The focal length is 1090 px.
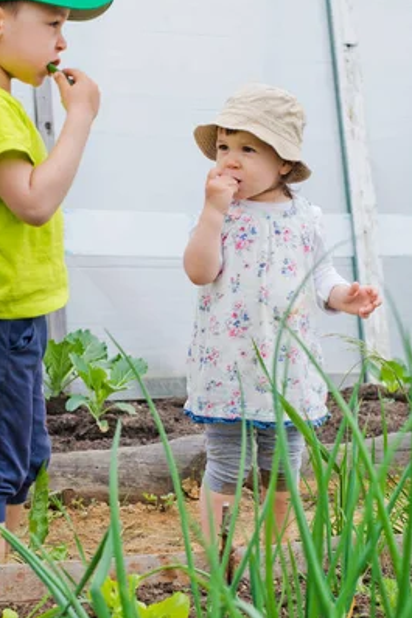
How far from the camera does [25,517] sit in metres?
2.90

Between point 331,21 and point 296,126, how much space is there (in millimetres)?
3003

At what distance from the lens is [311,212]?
257 centimetres

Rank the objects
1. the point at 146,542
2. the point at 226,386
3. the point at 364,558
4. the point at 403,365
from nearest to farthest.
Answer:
the point at 364,558, the point at 226,386, the point at 146,542, the point at 403,365

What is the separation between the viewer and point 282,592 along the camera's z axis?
4.70 feet

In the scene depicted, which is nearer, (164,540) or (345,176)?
(164,540)

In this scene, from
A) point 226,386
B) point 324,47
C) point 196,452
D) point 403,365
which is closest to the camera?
point 226,386

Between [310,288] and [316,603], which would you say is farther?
[310,288]

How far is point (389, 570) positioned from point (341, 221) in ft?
11.3

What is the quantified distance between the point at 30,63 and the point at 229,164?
49 centimetres

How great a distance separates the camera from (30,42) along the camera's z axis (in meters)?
2.22

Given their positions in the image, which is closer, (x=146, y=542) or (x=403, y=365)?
(x=146, y=542)

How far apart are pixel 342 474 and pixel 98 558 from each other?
0.66m

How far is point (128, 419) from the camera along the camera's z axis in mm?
3859

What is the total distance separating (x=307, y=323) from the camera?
2.47m

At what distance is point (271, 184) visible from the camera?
2.49 meters

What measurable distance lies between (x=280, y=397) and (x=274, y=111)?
4.81 feet

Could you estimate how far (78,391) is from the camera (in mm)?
4488

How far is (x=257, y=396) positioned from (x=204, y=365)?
14cm

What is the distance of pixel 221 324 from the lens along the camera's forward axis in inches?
95.9

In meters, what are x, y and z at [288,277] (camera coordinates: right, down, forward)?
(0.18, -0.07, 2.46)

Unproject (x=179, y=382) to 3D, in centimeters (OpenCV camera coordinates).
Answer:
(-12, 32, 479)

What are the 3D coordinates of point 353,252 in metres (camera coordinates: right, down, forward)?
(0.70, -0.26, 5.19)
